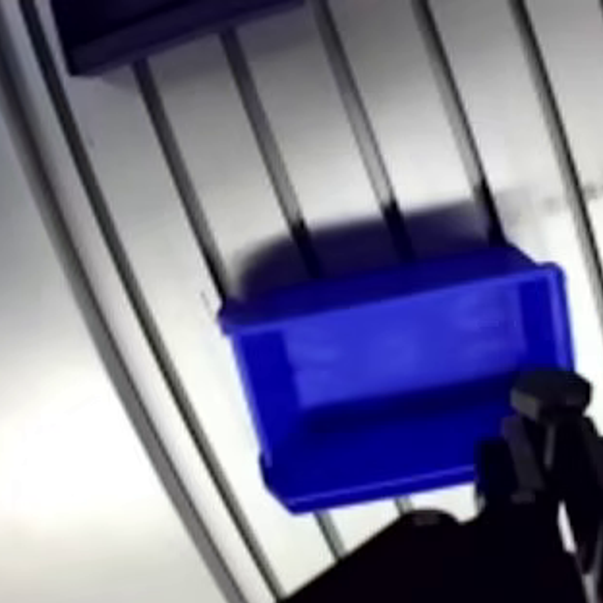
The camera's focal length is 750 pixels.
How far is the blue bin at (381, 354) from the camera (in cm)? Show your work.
Real span ≈ 16.8 cm
Edges: (252, 408), (572, 347)
Span in the image = √((572 - 252)² + (408 - 347)²) = 326 px
Distance from the camera = focal length × real span / span in the image = 750 × 16.8 / 326 = 38.7 cm
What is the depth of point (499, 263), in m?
0.36
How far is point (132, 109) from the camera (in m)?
0.36
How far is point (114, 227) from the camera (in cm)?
37.9
